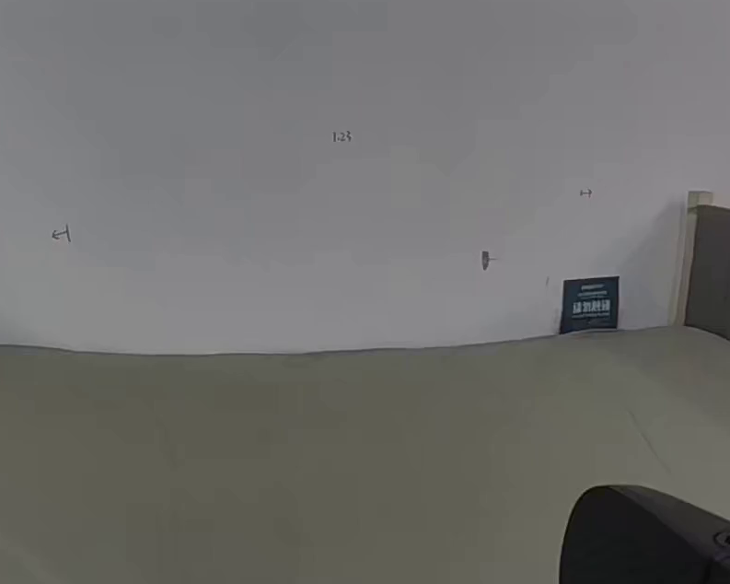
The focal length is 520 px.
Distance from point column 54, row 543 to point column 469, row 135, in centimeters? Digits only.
108.0
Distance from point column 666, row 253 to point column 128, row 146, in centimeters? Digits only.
138.4
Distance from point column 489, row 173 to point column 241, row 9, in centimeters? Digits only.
65.6
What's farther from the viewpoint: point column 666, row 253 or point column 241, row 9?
point column 666, row 253
